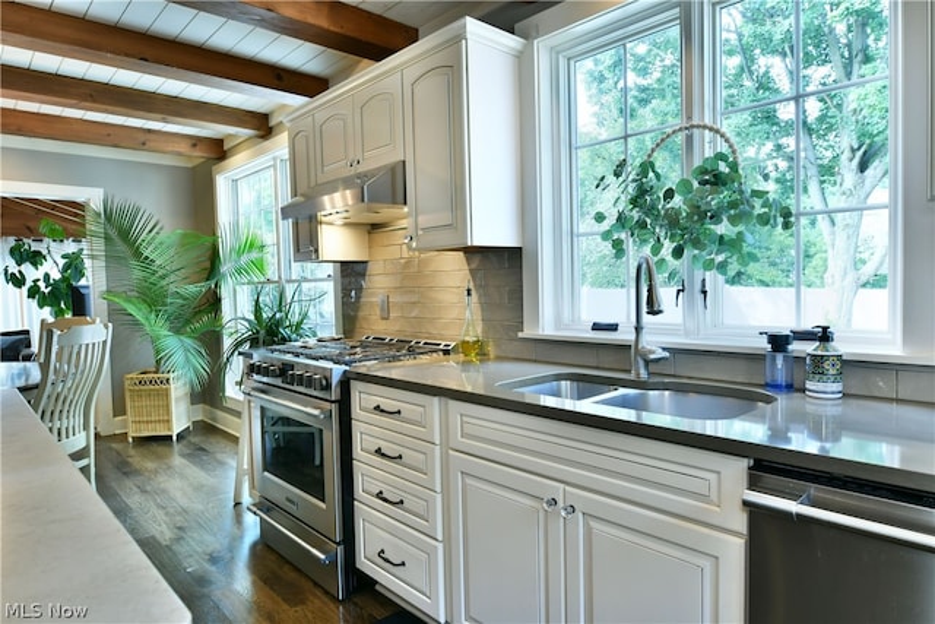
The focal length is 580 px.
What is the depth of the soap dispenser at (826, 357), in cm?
155.5
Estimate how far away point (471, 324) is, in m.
2.576
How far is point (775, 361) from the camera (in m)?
1.698
